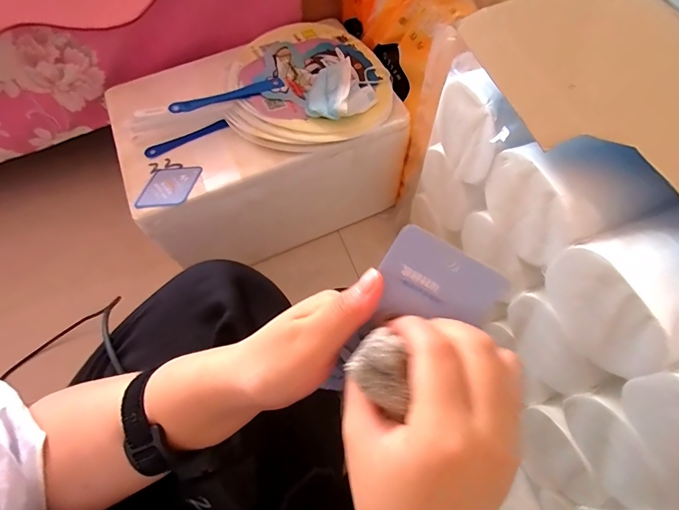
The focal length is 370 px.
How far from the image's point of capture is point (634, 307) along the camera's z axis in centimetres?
23.4

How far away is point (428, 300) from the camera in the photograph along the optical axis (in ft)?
0.653

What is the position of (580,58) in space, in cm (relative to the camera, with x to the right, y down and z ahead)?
(17.1, -14.0, 26.4)

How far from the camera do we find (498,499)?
16.6 cm

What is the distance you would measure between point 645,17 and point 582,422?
323 mm

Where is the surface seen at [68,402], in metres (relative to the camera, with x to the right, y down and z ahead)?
(-0.200, 0.109, 0.274)

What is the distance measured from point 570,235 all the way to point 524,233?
49 mm

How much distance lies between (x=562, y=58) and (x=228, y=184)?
351 millimetres

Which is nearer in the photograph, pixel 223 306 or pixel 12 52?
pixel 223 306

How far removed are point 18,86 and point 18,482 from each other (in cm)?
54.6

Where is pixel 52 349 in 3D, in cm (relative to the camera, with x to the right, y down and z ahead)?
(-44.5, 14.6, 57.6)

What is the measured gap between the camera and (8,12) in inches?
17.30

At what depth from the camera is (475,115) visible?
319 millimetres

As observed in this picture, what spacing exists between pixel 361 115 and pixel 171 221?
0.878ft

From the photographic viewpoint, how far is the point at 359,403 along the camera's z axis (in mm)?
181

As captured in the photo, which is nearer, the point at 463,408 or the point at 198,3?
the point at 463,408

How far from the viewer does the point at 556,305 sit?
1.002ft

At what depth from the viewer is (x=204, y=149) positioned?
48.0cm

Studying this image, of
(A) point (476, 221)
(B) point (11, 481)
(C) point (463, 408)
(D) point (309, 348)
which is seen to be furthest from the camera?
(A) point (476, 221)

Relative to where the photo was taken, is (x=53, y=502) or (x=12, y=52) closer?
(x=53, y=502)

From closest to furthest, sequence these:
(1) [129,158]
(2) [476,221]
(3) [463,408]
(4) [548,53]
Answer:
1. (3) [463,408]
2. (4) [548,53]
3. (2) [476,221]
4. (1) [129,158]

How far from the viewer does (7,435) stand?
0.813 ft

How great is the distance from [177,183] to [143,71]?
0.231 metres
